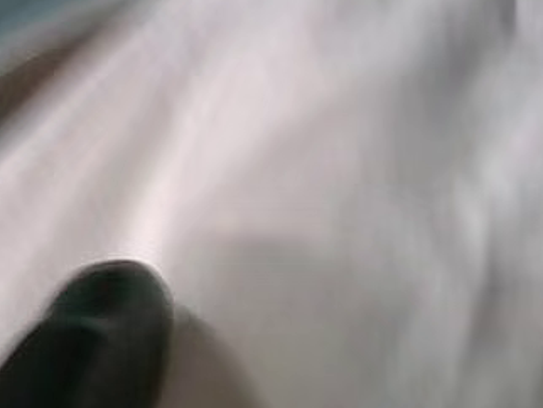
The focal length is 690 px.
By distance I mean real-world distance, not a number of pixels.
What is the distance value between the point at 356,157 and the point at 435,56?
0.037m

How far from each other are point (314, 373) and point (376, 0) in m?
0.095

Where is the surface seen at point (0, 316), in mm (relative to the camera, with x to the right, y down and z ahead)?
(-49, 21, 127)

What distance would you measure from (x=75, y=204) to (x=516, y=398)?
9.8 cm

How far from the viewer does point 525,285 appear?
0.374ft

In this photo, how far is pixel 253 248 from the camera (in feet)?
0.383

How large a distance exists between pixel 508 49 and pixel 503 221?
53 mm

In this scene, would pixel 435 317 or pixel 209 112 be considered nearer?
pixel 435 317

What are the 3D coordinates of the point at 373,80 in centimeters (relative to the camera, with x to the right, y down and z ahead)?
(2.1, -2.6, 14.5)

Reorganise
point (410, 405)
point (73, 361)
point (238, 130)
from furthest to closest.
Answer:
point (238, 130) > point (410, 405) > point (73, 361)

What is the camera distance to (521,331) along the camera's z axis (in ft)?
0.351

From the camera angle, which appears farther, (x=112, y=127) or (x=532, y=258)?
(x=112, y=127)

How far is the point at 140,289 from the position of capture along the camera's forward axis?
92mm

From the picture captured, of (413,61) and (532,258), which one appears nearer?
(532,258)

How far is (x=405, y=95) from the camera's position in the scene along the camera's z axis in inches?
5.65

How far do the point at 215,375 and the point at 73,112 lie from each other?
3.49 inches

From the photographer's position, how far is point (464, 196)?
0.127 metres

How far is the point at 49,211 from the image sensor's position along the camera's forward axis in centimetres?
15.0

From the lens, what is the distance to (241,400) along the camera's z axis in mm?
99

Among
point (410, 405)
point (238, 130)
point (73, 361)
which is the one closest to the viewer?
point (73, 361)

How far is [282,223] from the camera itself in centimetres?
12.1

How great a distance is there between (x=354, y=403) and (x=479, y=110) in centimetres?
7.4

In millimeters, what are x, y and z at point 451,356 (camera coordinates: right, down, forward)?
(28, 24, 102)
